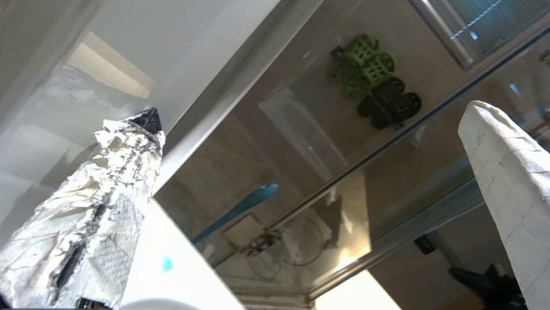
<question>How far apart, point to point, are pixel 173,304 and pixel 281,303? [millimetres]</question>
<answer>The distance is about 854 millimetres.</answer>
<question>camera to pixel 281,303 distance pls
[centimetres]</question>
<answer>It's about 127.3 centimetres away.</answer>
